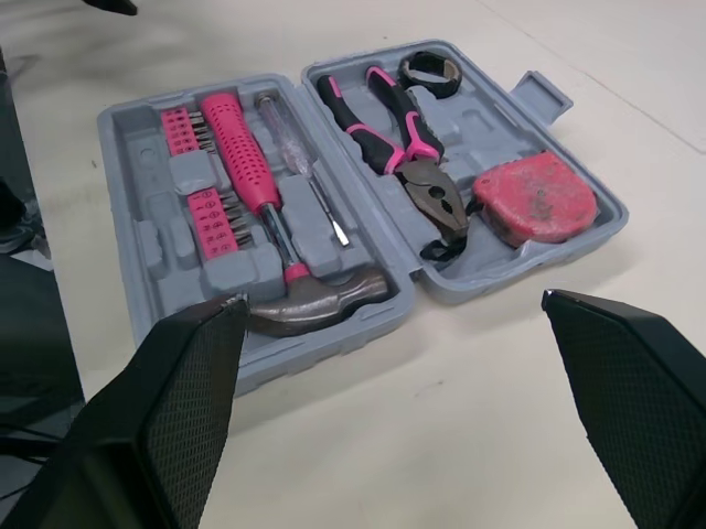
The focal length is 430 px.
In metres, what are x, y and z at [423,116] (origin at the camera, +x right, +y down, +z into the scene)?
(0.043, -0.099, 0.276)

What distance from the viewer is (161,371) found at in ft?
0.21

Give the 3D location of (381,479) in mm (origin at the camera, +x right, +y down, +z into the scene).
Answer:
(9, 80, 163)

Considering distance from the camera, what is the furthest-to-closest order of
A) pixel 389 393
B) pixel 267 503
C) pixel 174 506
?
pixel 389 393, pixel 267 503, pixel 174 506

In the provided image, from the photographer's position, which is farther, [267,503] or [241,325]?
[267,503]

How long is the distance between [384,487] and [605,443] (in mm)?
103

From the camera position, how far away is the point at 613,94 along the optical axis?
33.1cm

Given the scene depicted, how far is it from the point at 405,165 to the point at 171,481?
21.3cm

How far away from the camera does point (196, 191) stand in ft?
0.77

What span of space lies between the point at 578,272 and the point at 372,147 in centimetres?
13.2

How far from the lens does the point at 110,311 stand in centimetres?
20.1

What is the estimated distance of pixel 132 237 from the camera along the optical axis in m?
0.21

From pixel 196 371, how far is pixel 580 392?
0.07 m

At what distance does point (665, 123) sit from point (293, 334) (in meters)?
0.31

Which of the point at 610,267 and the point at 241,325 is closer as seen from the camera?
the point at 241,325

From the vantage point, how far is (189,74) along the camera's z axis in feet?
1.05

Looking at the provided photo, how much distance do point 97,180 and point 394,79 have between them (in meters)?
0.20

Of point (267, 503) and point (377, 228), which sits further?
point (377, 228)

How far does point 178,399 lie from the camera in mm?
64

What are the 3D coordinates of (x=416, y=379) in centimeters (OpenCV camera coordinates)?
(2.6, 4.7, 18.6)

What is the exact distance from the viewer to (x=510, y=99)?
282 millimetres

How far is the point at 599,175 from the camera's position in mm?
269

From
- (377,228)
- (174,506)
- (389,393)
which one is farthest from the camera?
(377,228)
